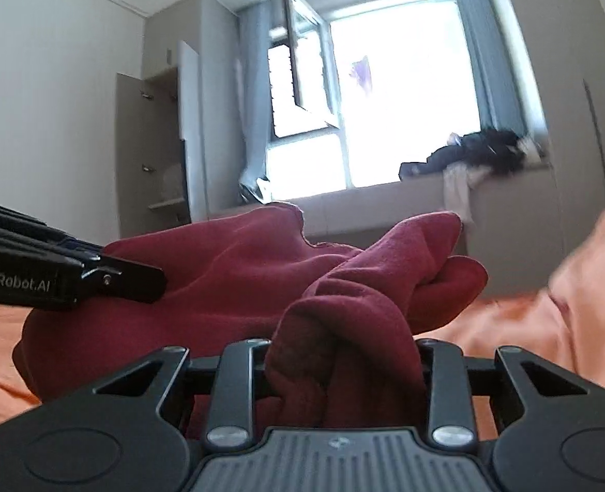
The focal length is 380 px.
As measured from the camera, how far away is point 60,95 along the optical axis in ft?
5.849

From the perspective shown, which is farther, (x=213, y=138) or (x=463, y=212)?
(x=213, y=138)

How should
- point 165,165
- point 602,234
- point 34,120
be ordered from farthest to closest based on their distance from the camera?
point 165,165 > point 34,120 > point 602,234

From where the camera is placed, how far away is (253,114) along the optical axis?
98.20 inches

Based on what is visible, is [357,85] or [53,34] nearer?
[53,34]

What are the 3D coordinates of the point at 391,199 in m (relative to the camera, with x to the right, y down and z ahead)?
(0.426, -0.223, 1.793)

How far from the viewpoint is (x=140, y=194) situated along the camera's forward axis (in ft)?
7.720

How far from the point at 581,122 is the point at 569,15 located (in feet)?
2.022

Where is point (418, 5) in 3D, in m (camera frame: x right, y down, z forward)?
(0.815, -1.774, 2.332)

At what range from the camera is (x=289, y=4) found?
2.040m

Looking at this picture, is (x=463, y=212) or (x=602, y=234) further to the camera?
(x=463, y=212)

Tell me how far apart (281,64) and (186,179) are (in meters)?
1.314

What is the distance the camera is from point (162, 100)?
2549 mm

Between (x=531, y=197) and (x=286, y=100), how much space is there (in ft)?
6.181

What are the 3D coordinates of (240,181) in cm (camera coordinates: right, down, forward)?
(-37.6, -38.3, 227.4)

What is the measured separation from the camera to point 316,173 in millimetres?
2666

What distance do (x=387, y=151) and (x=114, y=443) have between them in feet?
8.633

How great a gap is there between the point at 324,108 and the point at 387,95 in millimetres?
500

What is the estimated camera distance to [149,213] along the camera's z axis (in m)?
2.415

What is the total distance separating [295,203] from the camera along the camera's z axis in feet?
6.546

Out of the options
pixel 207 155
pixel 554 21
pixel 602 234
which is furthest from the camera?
pixel 207 155

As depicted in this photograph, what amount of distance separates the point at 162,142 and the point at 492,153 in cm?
214.1

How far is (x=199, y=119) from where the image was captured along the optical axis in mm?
2145
